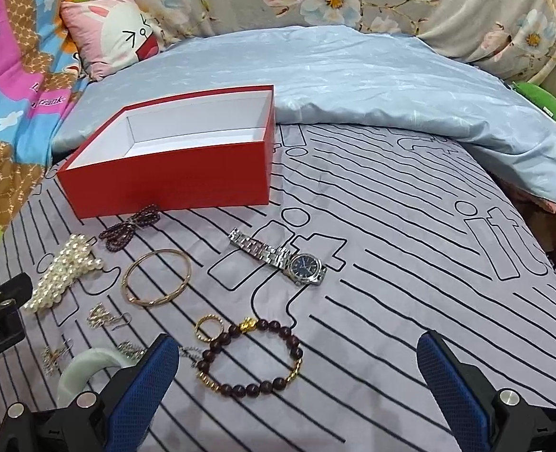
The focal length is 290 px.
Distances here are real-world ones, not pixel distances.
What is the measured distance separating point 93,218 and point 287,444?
0.964ft

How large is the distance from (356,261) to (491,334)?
12.1 centimetres

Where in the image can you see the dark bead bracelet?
[249, 358]

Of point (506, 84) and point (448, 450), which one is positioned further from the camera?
point (506, 84)

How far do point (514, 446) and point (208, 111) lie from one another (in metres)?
0.441

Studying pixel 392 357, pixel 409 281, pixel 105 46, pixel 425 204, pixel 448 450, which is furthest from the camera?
pixel 105 46

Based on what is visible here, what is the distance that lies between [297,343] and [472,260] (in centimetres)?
16.5

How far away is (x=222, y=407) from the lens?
5.82 inches

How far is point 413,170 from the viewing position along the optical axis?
1.024 ft

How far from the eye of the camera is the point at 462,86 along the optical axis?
577 mm

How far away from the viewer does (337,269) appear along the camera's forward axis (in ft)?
0.714

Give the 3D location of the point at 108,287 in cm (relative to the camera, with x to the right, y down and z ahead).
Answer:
(-14.4, 4.8, 21.6)

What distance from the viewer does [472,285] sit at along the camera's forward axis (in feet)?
0.635

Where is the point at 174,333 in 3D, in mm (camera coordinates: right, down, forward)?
(-73, 73, 187)

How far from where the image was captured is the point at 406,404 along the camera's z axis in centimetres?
13.8

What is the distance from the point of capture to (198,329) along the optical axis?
189mm

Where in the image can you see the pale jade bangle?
(79, 370)

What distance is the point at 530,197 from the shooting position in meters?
0.372

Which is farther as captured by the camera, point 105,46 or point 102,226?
point 105,46
